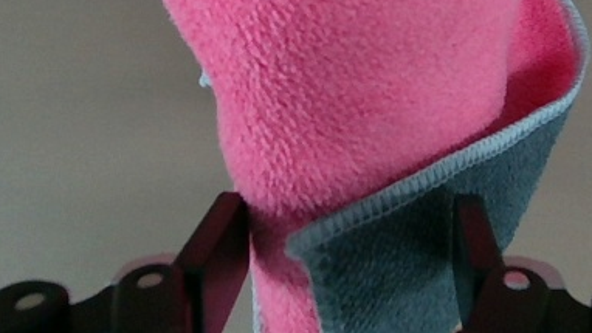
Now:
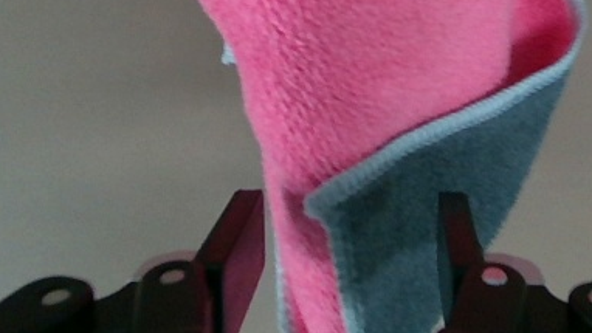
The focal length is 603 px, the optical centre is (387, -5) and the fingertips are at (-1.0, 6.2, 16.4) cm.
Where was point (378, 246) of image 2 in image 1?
[364, 289]
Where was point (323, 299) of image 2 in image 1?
out of view
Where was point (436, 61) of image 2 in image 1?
[430, 94]
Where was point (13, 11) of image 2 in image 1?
[7, 15]
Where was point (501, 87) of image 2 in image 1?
[502, 122]
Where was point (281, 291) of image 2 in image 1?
[258, 331]
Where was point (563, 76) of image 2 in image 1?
[567, 109]
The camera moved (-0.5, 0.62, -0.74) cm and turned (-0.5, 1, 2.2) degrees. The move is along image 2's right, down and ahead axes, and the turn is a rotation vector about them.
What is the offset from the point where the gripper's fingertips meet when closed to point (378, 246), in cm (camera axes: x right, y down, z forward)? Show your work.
Match in image 1: (364, 289)
Lens distortion: small
With the camera's turn undone = (364, 289) rotated by (0.5, -1, -2.2) degrees = (365, 284)
Shift in y = 284 - 246 = 38 px
Pixels from centre = 284 - (-5) = 289 px
Depth = (focal length * move down - pixels from centre * move ahead) / shift = (603 * 0.62 - 289 * (-0.74)) / 38 = (373.86 - (-213.86)) / 38 = 587.72 / 38 = 15.5 cm
Right of the camera = (x - centre x) * depth / focal length = (378 - 387) * 15.5 / 603 = -0.2 cm
Down from the camera = (y - centre y) * depth / focal length = (246 - (-5)) * 15.5 / 603 = 6.5 cm
From the fingertips = (right, down, depth) - fingertips = (-0.2, 6.5, 15.5) - (-1.0, 6.2, 16.4) = (0.8, 0.3, -0.9) cm
Between the fingers? yes
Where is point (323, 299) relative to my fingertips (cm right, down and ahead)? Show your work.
Match in image 1: out of view, so can't triangulate
Depth: about 15.6 cm
Right of the camera = (x - centre x) * depth / focal length = (323 - 387) * 15.6 / 603 = -1.7 cm
Down from the camera = (y - centre y) * depth / focal length = (299 - (-5)) * 15.6 / 603 = 7.9 cm
From the fingertips = (right, down, depth) - fingertips = (-1.7, 7.9, 15.6) - (-1.0, 6.2, 16.4) = (-0.7, 1.7, -0.8) cm
Between the fingers? maybe
